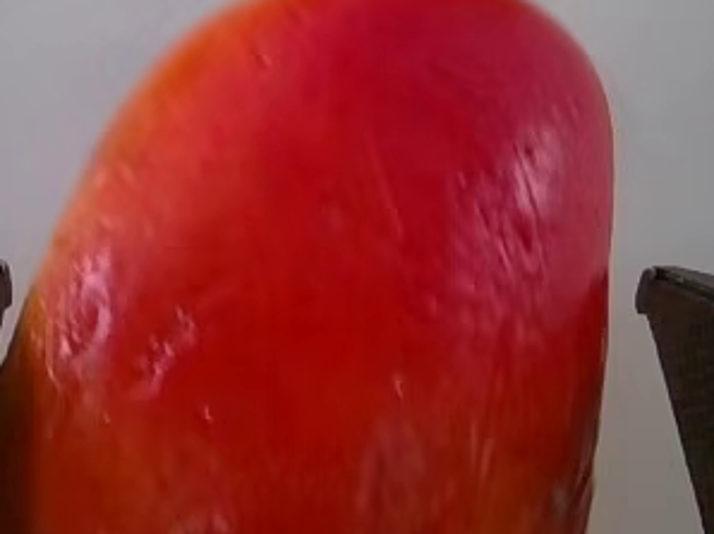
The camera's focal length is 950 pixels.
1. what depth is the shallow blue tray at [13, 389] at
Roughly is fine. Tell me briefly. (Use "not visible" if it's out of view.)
not visible
